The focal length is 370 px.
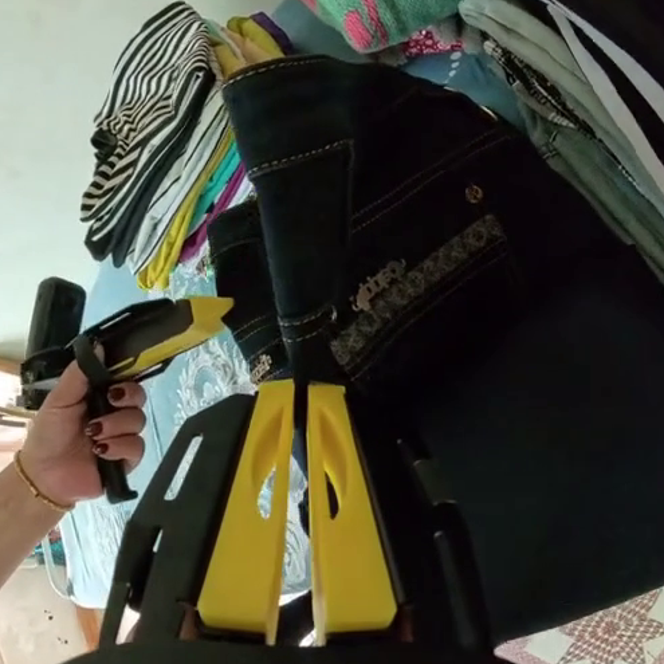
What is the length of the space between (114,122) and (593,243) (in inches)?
26.18

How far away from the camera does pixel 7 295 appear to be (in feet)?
3.166

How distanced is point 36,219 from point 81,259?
212 millimetres

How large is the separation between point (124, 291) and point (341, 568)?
3.311ft

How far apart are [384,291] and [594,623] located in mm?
927

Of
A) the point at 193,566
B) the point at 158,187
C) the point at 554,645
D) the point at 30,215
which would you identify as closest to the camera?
the point at 193,566

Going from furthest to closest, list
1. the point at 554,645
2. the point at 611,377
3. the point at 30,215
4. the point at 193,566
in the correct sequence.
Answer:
the point at 30,215, the point at 554,645, the point at 611,377, the point at 193,566

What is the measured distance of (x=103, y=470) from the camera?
0.221 metres

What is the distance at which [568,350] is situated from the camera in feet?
0.694

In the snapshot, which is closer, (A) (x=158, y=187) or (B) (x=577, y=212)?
(B) (x=577, y=212)

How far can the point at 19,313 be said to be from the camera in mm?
1048

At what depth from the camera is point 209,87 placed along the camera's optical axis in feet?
1.119

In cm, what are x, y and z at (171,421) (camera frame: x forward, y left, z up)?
(72.7, 34.1, -18.3)

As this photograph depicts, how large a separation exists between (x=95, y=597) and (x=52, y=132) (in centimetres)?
173.2

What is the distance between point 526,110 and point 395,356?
0.248 metres

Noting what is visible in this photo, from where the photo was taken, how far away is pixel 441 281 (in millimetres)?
278

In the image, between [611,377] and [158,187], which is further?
[158,187]

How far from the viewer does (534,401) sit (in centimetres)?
21.7

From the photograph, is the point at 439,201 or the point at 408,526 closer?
the point at 408,526

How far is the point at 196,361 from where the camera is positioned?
67.1cm

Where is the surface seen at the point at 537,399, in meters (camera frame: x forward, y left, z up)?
(0.216, -0.130, -0.038)

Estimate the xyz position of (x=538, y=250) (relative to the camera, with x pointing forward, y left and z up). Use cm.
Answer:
(24.3, -14.5, 6.1)

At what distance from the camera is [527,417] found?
21.6cm
